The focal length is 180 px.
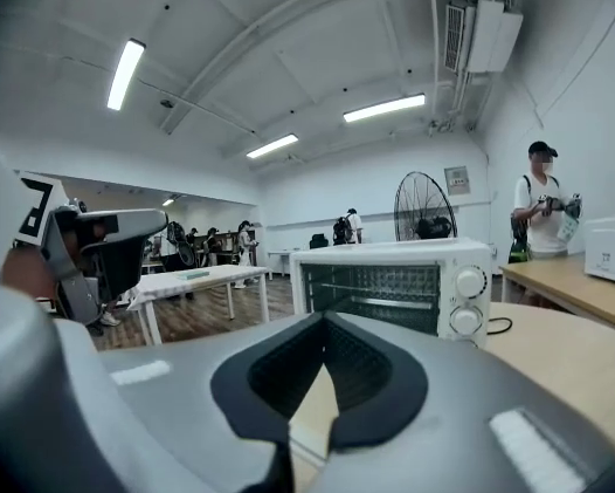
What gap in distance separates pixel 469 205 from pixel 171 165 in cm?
629.4

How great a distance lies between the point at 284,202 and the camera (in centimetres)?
493.8

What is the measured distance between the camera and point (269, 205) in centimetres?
522.9

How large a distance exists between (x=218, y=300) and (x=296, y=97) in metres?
3.986

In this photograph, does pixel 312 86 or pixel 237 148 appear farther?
pixel 237 148

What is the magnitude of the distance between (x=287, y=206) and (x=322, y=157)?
167.5 centimetres

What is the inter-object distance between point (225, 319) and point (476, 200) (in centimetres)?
495.5

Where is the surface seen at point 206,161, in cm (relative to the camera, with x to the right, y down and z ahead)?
(-251.6, -200.7, 371.8)

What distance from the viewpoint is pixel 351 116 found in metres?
2.197

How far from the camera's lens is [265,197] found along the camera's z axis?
17.288 ft

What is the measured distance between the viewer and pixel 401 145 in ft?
10.392

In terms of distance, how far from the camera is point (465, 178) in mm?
2592

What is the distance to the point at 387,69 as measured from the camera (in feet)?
5.559

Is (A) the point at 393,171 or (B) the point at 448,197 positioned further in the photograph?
(A) the point at 393,171

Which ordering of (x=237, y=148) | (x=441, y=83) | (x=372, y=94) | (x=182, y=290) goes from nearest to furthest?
1. (x=182, y=290)
2. (x=441, y=83)
3. (x=372, y=94)
4. (x=237, y=148)

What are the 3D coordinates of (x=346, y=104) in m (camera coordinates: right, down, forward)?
(0.681, -2.580, 2.561)

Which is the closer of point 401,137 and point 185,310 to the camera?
point 185,310

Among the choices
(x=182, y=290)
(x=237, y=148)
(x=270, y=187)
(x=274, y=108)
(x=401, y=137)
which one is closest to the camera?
(x=182, y=290)

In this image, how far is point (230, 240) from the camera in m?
5.398

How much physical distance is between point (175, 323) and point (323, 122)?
433.3 centimetres

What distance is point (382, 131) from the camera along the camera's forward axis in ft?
10.482

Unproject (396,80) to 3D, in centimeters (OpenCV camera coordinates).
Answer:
(139.2, -262.4, 185.8)

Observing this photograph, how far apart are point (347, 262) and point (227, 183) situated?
4796 mm
